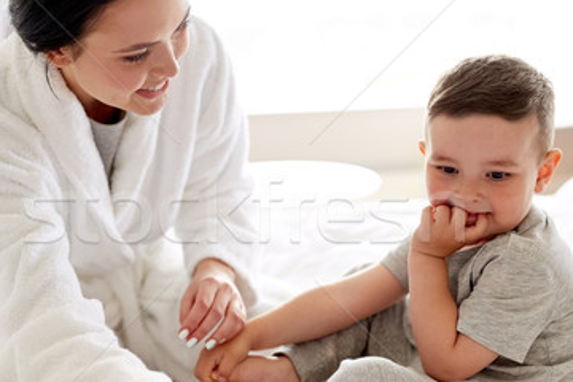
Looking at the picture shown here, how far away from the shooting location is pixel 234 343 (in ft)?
3.86

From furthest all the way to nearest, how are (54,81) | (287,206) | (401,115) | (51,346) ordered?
(401,115), (287,206), (54,81), (51,346)

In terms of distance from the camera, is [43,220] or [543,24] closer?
[43,220]

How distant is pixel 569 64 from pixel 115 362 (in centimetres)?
258

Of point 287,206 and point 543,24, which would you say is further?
point 543,24

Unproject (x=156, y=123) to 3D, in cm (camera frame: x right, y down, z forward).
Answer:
(-19, -10, 128)

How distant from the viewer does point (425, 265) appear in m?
1.09

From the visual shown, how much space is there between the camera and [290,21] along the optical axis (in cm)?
310

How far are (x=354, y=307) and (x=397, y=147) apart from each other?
1825 millimetres

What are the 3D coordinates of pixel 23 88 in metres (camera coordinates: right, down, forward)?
(-0.36, -0.14, 1.16)

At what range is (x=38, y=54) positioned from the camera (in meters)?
1.14

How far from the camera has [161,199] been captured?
1374mm

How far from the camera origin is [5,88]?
117cm

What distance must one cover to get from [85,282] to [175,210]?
0.64 ft

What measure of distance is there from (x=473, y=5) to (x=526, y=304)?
2.31m

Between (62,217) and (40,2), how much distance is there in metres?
0.33

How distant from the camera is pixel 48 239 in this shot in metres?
1.06

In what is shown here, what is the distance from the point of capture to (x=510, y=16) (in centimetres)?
317

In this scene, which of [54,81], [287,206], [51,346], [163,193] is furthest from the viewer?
[287,206]

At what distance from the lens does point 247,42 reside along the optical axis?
313 centimetres

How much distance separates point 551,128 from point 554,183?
211cm

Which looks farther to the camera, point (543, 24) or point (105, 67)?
point (543, 24)

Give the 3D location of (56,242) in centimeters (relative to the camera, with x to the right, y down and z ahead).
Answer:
(-29, 7, 107)
